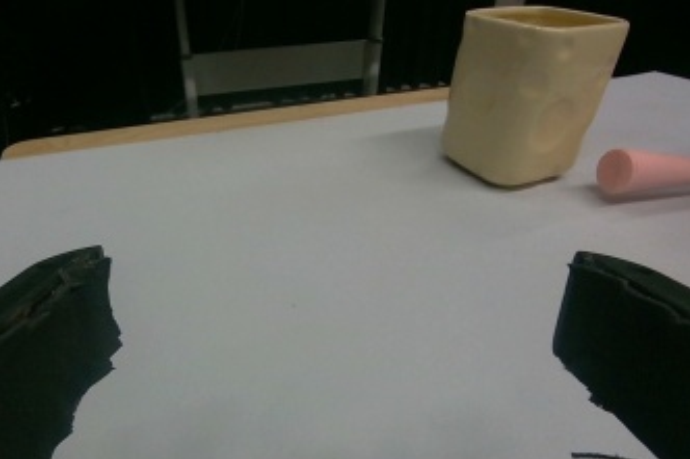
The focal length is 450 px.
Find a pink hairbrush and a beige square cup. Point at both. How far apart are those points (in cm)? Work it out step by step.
Pink hairbrush: at (632, 171), depth ≈ 30.1 cm
Beige square cup: at (537, 57), depth ≈ 27.8 cm
Offset in the image plane ≈ 10.2 cm
Depth offset = 30.1 − 27.8 = 2.3 cm
Distance = √(offset in the image plane² + depth offset²) = √(10.2² + 2.3²) = 10.5 cm
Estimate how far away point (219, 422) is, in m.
0.181
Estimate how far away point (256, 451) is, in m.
0.171
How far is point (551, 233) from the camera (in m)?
0.290
